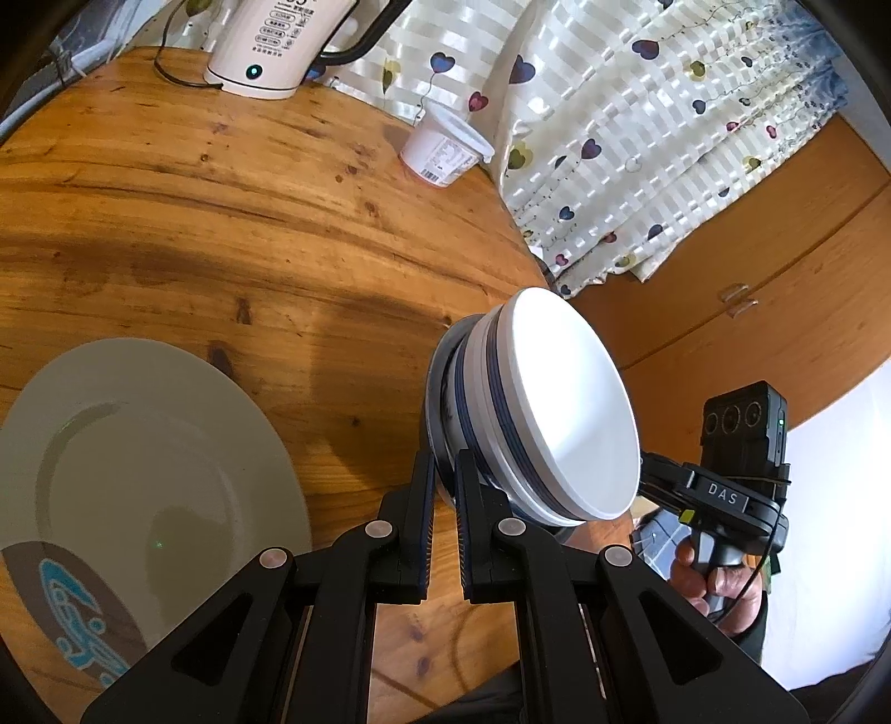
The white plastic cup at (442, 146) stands 9.0cm high.
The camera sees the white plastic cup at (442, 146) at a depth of 36.7cm.
